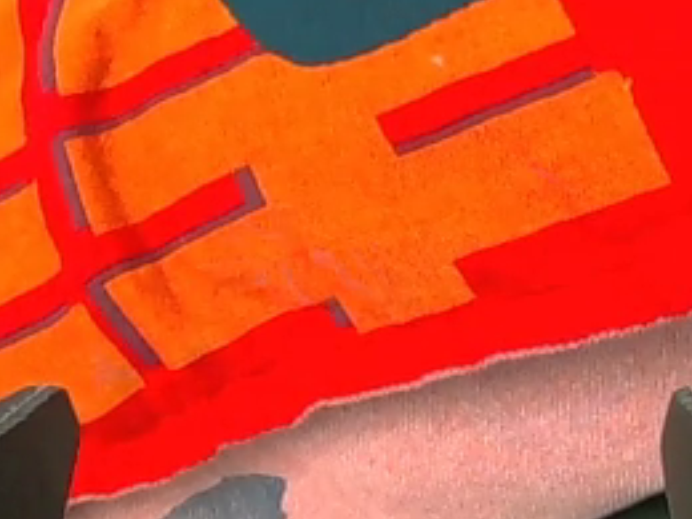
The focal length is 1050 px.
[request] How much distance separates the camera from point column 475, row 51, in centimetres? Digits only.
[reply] 34.4
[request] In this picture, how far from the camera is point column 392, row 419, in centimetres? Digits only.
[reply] 38.6
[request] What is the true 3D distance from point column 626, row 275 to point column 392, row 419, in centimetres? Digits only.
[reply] 11.1
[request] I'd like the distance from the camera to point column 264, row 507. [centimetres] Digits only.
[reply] 41.4
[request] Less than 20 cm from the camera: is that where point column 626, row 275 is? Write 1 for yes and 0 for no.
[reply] 0
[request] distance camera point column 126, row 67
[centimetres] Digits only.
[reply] 39.4
